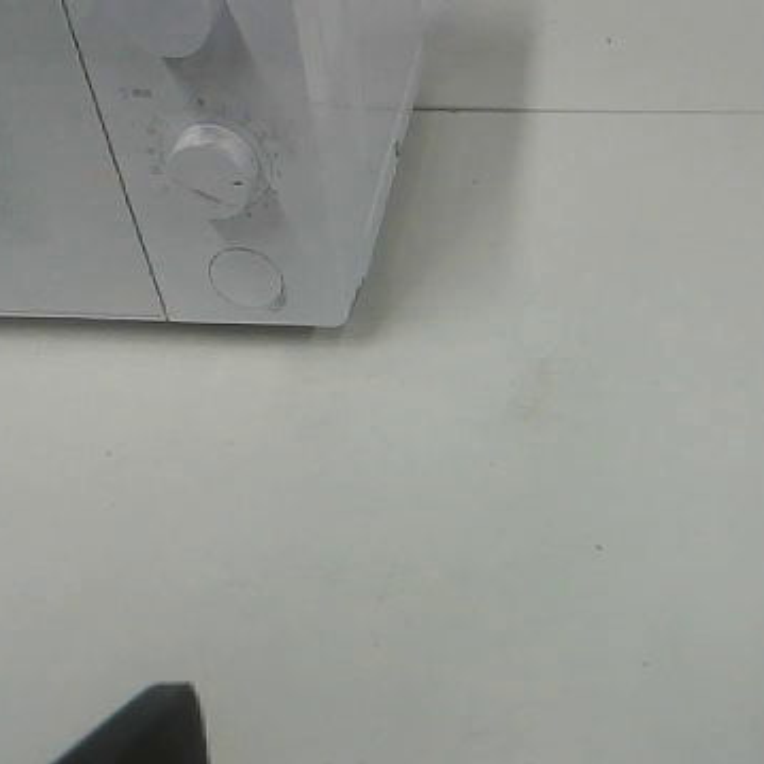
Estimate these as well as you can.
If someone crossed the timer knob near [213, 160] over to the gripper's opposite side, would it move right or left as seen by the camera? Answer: right
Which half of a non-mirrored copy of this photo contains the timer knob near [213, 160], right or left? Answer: left
